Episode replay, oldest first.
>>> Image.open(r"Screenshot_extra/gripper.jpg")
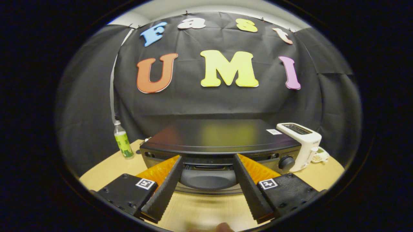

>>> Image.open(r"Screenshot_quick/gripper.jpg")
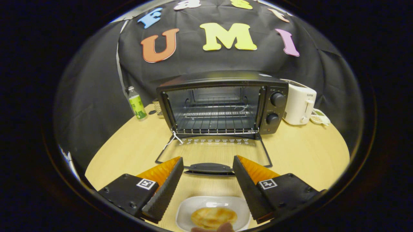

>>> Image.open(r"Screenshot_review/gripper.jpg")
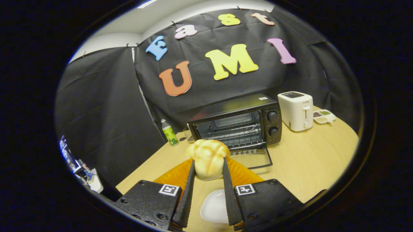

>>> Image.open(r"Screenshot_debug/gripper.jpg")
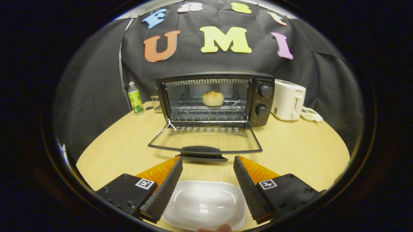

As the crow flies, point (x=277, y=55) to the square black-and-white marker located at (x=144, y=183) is 92.4cm.
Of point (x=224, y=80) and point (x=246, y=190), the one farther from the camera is point (x=224, y=80).
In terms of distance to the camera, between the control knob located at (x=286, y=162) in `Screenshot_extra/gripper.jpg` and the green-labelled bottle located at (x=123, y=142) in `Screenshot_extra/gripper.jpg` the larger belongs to the green-labelled bottle.
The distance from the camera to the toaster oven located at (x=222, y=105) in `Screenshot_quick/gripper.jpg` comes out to 42.5cm.
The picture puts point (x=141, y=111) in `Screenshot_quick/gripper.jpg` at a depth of 43.7cm.
